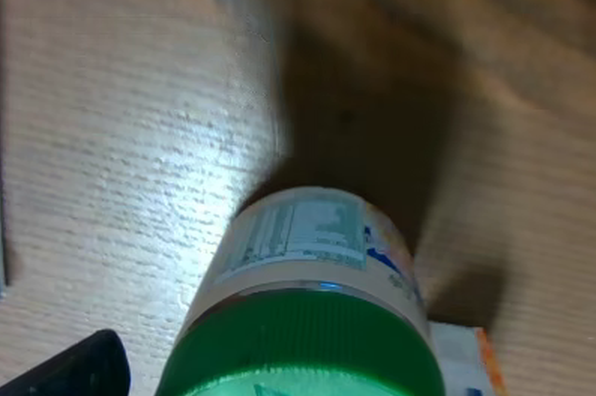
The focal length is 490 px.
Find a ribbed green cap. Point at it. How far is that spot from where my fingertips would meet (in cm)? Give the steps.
Where the fingertips would meet: pixel (360, 364), depth ~ 9.5 cm
Ribbed green cap: pixel (301, 374), depth ~ 8.6 cm
Forward = object depth - fingertip depth = 8.6 - 9.5 = -0.9 cm
Right of the fingertips ~ -1.1 cm
Down from the fingertips ~ -0.1 cm
Distance = sqrt(forward**2 + right**2 + down**2) = sqrt((-0.9)**2 + (-1.1)**2 + (-0.1)**2) = 1.4 cm
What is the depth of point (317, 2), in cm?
14.1
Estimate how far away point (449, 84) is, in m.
0.151
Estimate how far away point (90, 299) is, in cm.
17.6
